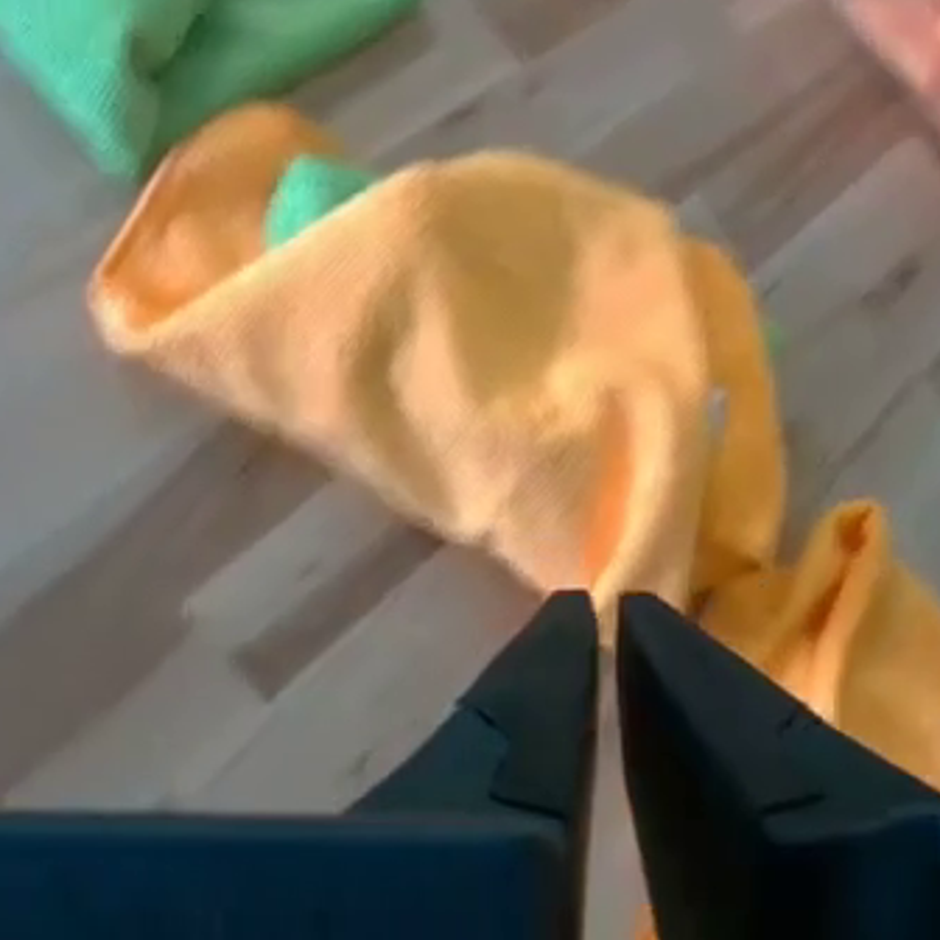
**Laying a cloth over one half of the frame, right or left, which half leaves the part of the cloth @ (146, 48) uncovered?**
Right.

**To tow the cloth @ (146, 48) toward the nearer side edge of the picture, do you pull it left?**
Yes.

